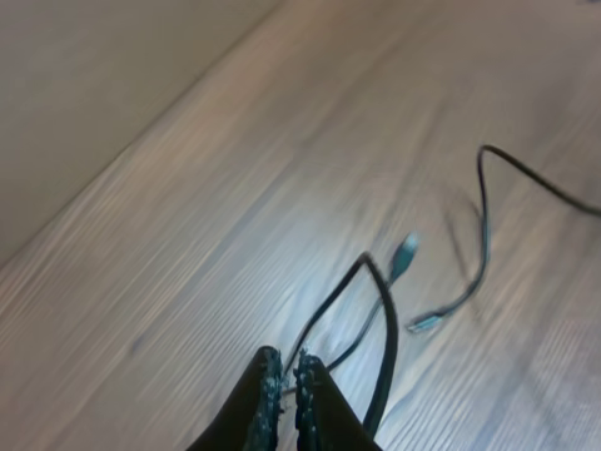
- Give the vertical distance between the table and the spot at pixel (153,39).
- 8.2 cm
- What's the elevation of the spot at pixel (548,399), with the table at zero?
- 0.0 cm
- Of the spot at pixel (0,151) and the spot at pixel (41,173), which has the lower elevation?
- the spot at pixel (41,173)
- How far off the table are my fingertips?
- 28.0 cm
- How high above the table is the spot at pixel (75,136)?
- 5.6 cm
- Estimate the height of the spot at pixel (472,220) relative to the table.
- 0.0 cm
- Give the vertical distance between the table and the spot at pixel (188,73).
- 1.7 cm
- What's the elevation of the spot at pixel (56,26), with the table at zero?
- 15.0 cm
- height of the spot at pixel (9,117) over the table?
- 11.5 cm
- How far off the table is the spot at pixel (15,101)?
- 12.2 cm
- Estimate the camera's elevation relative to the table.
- 38.1 cm
